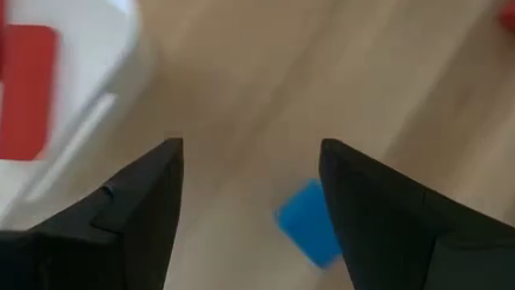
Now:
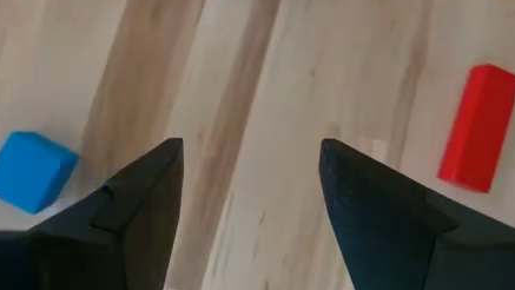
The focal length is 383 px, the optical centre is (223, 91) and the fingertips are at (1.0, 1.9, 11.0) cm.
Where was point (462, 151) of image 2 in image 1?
out of view
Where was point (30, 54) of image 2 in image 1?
[329, 101]
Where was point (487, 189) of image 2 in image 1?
out of view
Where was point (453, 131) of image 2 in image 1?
out of view
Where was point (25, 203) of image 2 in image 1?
[313, 251]
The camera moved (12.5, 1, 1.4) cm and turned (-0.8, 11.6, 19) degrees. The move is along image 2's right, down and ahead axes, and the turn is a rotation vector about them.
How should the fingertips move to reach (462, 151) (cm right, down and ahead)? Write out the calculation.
In image 1: out of view, so can't triangulate
Depth ≈ 22.6 cm
Right of the camera ≈ 14.3 cm
Down from the camera ≈ 3.6 cm
Offset = (right, down, depth) - fingertips = (14.3, 3.6, 22.6) - (1.0, 1.9, 11.0) = (13.3, 1.7, 11.6) cm
Between the fingers? no
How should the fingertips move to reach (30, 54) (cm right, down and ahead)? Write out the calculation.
In image 1: (329, 101)
Lens distortion: small
Corrected for the turn = (329, 101) rotated by (0.8, -11.6, -19) degrees = (247, 74)
Parallax in x = 247 - 30 = 217 px
Pixels from centre = 247 - 223 = 24 px
Depth = (focal length · move right - pixels from centre · move ahead) / parallax = (383 · 12.5 - 24 · 1.4) / 217 = (4787.5 - 33.6) / 217 = 4753.9 / 217 = 21.9 cm
Right of the camera = (x - centre x) · depth / focal length = (30 - 223) · 21.9 / 383 = -11.0 cm
Down from the camera = (y - centre y) · depth / focal length = (54 - 91) · 21.9 / 383 = -2.1 cm
Offset = (right, down, depth) - fingertips = (-11.0, -2.1, 21.9) - (1.0, 1.9, 11.0) = (-12.0, -4.0, 10.9) cm
Between the fingers? no
